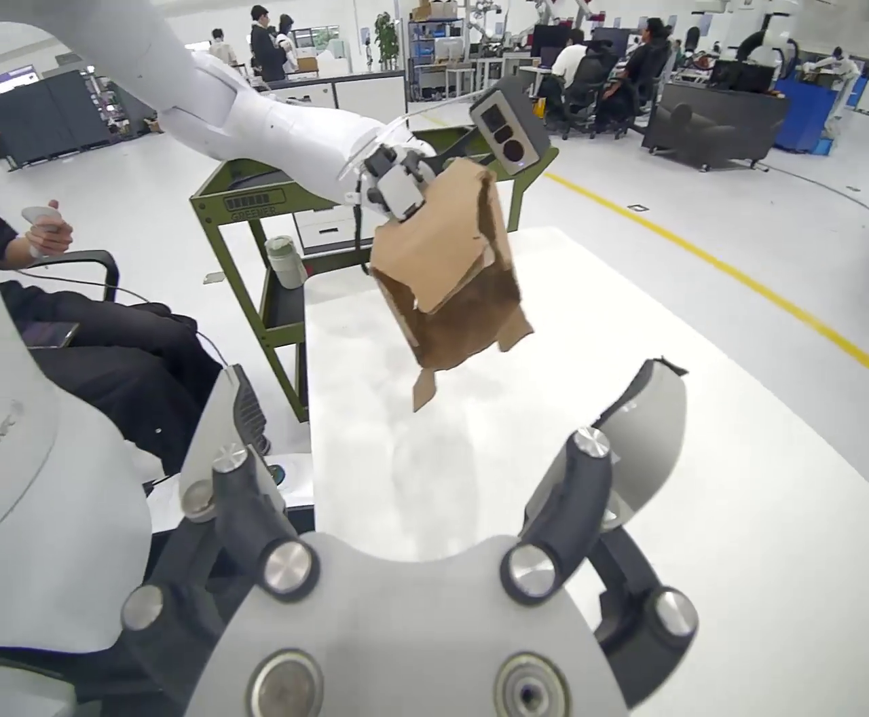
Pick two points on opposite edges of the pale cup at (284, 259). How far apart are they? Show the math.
Real size ≈ 15.2 cm
Endpoints: (276, 236), (295, 289)
Size in pixels = √((295 − 276)² + (289 − 236)²) = 56 px
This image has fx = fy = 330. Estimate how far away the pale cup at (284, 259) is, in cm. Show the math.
Depth = focal length × real size ÷ size in pixels = 330 × 15.2 ÷ 56 = 89.6 cm
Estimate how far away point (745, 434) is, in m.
0.355
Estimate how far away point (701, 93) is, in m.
2.841
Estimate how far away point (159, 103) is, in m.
0.350
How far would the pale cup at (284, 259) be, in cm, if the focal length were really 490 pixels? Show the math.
Depth = focal length × real size ÷ size in pixels = 490 × 15.2 ÷ 56 = 133.0 cm
